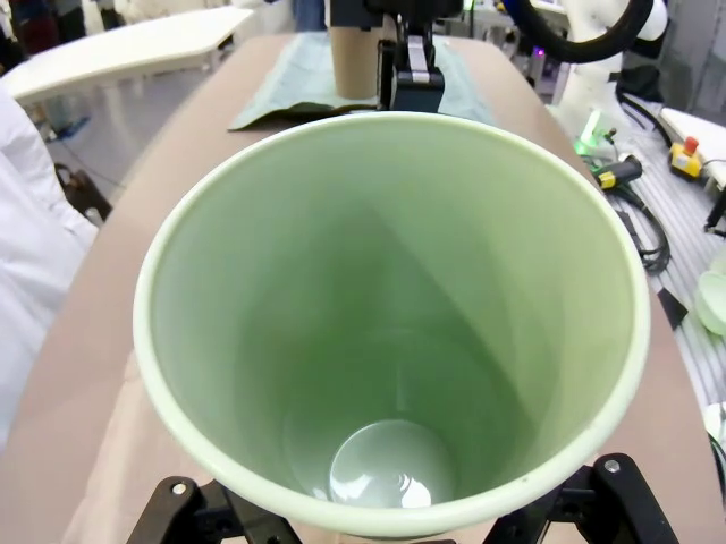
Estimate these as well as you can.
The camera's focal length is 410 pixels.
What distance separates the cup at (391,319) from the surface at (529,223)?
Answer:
A string stretched from the cup at (391,319) to the surface at (529,223) would measure 71 mm.
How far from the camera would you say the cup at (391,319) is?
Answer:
The cup at (391,319) lies at roughly 166 mm from the camera.
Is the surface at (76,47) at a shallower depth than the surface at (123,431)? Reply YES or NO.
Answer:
NO
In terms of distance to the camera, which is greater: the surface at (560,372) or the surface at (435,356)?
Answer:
In this photo, of the surface at (560,372) and the surface at (435,356), the more distant one is the surface at (435,356).
